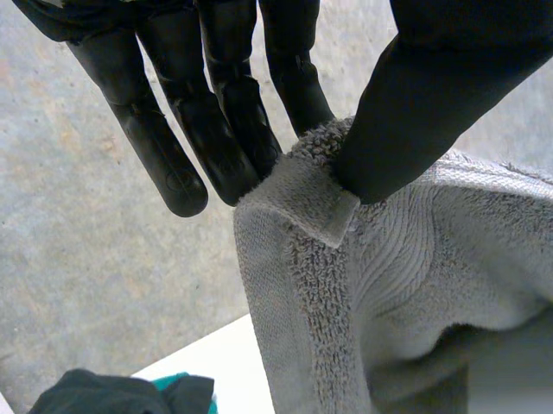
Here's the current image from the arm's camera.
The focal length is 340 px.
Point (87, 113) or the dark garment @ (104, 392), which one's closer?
The dark garment @ (104, 392)
